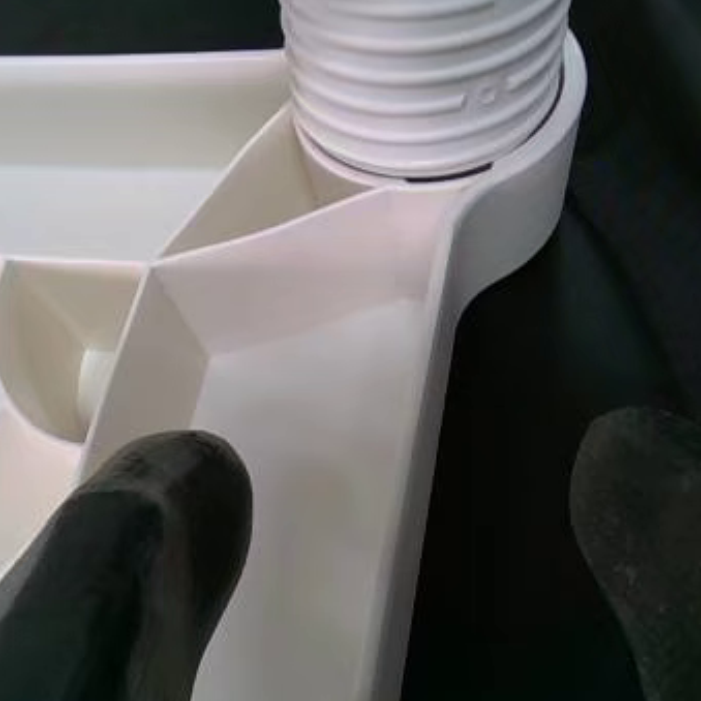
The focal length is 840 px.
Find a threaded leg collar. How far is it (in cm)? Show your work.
Position in the image: (429, 58)
Opposite edges: (286, 39), (565, 39)
Apparent size = 565 − 286 = 279 px
Physical size ≈ 5.0 cm
Distance = focal length × physical size ÷ apparent size = 840 × 5.0 ÷ 279 = 15.1 cm
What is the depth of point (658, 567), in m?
0.082
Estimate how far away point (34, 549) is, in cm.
7.1
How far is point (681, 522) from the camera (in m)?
0.077
